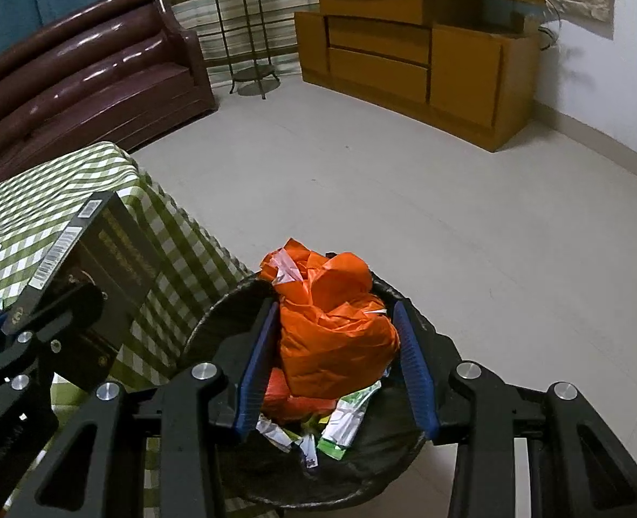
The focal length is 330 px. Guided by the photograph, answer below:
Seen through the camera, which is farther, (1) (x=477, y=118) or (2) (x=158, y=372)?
(1) (x=477, y=118)

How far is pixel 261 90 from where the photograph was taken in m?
1.870

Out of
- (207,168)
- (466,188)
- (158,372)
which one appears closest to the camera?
(158,372)

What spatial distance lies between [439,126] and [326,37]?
2.713ft

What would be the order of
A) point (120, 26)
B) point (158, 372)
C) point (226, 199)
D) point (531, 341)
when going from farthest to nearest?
point (120, 26)
point (226, 199)
point (531, 341)
point (158, 372)

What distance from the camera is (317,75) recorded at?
1.805 metres

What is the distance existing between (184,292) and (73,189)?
0.188 meters

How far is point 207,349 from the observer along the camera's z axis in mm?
294

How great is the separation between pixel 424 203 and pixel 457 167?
27.3 cm

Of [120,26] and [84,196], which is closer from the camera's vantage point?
[84,196]

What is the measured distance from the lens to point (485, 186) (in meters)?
1.081

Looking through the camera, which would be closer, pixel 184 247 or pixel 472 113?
pixel 184 247

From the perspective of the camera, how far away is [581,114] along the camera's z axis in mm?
1137

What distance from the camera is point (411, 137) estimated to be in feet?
4.421

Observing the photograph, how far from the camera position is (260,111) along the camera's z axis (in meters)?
1.715

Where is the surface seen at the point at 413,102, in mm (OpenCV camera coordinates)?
(439, -721, 1375)

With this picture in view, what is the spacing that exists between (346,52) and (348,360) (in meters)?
1.789

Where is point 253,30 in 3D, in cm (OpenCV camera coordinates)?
(-44.8, -146.5, 176.6)

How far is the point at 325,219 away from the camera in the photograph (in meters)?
1.070

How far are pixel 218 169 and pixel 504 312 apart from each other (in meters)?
1.219

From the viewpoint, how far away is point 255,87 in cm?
192.6

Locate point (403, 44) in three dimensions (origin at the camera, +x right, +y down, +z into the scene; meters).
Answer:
(0.364, -0.933, 1.205)

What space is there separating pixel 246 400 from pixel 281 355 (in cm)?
2.9
